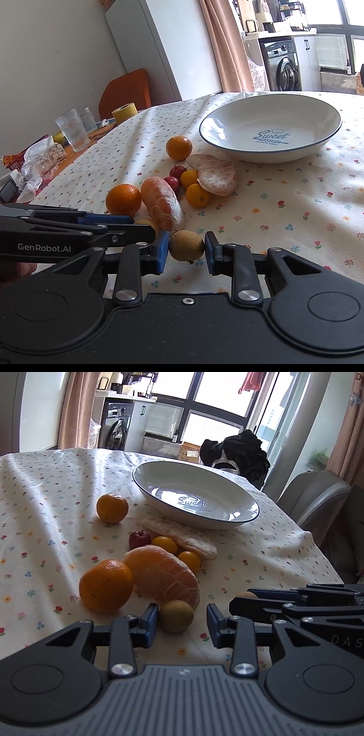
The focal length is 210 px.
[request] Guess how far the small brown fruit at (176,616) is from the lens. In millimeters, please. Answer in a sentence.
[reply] The small brown fruit at (176,616) is at a depth of 151 millimetres.
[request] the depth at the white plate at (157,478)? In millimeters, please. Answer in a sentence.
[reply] The range from the camera to the white plate at (157,478) is 339 millimetres.
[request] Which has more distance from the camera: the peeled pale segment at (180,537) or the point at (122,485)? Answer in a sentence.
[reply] Out of the point at (122,485) and the peeled pale segment at (180,537), the one further from the camera is the point at (122,485).
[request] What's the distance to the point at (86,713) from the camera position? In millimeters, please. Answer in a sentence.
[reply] The camera is separated from the point at (86,713) by 38 millimetres.
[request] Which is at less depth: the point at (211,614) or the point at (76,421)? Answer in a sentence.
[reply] Of the point at (211,614) and the point at (76,421), the shallower in depth is the point at (211,614).
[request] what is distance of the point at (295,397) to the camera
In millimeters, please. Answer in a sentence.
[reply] The camera sees the point at (295,397) at a depth of 1037 millimetres.
